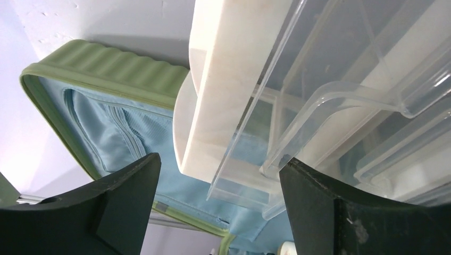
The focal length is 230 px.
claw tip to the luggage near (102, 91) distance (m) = 0.233
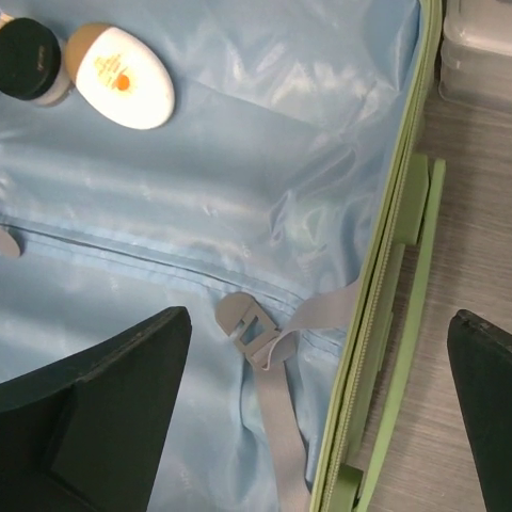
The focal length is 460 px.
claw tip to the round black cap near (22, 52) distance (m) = 0.359
